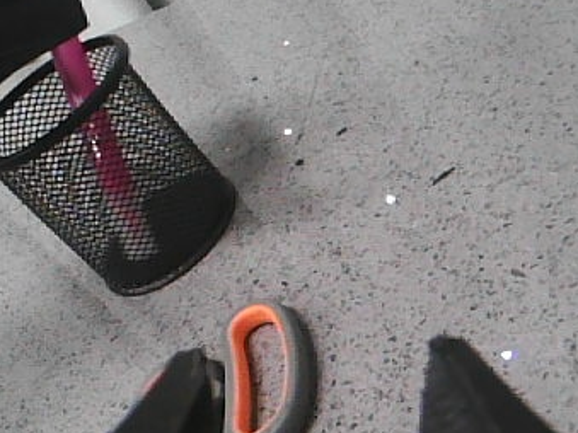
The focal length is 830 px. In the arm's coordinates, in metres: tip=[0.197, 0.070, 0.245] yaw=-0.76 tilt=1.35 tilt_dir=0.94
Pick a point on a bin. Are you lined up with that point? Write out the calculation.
Bin: pixel (111, 188)
Where the gripper would land if it went straight down: below the picture
Offset right in the picture ≈ -0.148 m
Offset up in the picture ≈ 0.239 m
Picture right, in the arm's axes = (cos(yaw), sin(yaw)) = (cos(-0.76), sin(-0.76)) = (0.725, -0.689)
Picture up, in the arm's axes = (-sin(yaw), cos(yaw)) = (0.689, 0.725)
Move = offset right × picture right + offset up × picture up = -0.148 × (0.725, -0.689) + 0.239 × (0.689, 0.725) = (0.057, 0.275) m
Target = tip + move = (0.197, 0.070) + (0.057, 0.275) = (0.254, 0.345) m
Length of the move = √(0.057² + 0.275²) = 0.281 m
Lined up (within 0.02 m)? 0.281 ≥ 0.02, so no
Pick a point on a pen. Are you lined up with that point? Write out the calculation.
Pen: pixel (99, 145)
Where the gripper would land if it went straight down: below the picture
Offset right in the picture ≈ -0.138 m
Offset up in the picture ≈ 0.240 m
Picture right, in the arm's axes = (cos(yaw), sin(yaw)) = (cos(-0.76), sin(-0.76)) = (0.725, -0.689)
Picture up, in the arm's axes = (-sin(yaw), cos(yaw)) = (0.689, 0.725)
Move = offset right × picture right + offset up × picture up = -0.138 × (0.725, -0.689) + 0.240 × (0.689, 0.725) = (0.065, 0.269) m
Target = tip + move = (0.197, 0.070) + (0.065, 0.269) = (0.262, 0.339) m
Length of the move = √(0.065² + 0.269²) = 0.277 m
Lined up (within 0.02 m)? 0.277 ≥ 0.02, so no
